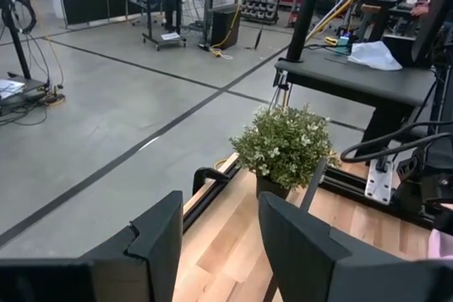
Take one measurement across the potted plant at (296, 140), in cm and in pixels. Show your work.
Physical size ≈ 16.3 cm
Edges: (245, 168), (326, 124)
Size in pixels = √((326 − 245)² + (168 − 124)²) = 92 px
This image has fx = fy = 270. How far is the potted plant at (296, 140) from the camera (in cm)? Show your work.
Distance = focal length × physical size / size in pixels = 270 × 16.3 / 92 = 47.8 cm
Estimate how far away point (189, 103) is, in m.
2.818
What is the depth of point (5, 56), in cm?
333.7
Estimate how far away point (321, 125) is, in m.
0.481
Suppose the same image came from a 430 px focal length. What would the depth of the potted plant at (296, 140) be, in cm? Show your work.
Distance = focal length × physical size / size in pixels = 430 × 16.3 / 92 = 76.2 cm
